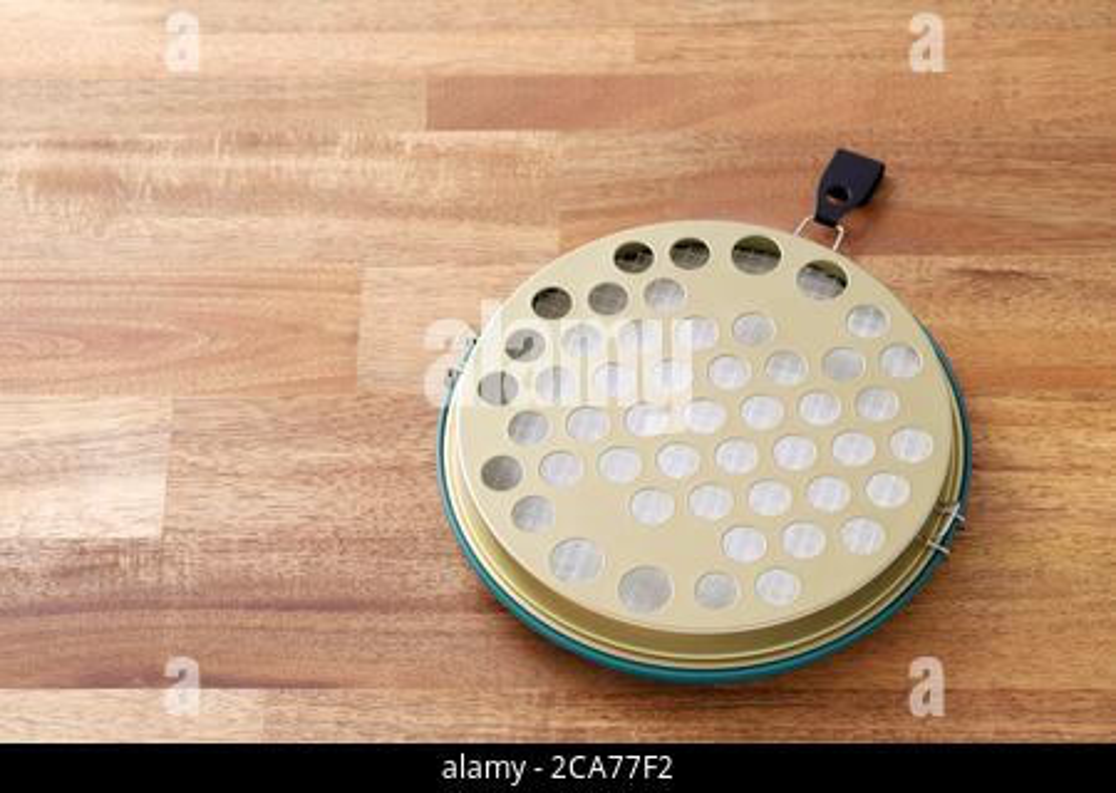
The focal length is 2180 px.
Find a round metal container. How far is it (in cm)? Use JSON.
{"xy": [703, 449], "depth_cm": 55.2}
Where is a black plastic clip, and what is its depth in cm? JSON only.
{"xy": [844, 192], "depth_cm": 61.2}
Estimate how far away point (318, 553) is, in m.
0.574
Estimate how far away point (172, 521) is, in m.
0.580
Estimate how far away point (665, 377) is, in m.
0.561
